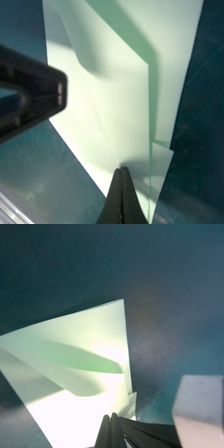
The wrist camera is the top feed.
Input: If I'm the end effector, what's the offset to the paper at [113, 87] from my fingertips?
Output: left 0.2 centimetres, up 6.0 centimetres, forward 1.5 centimetres
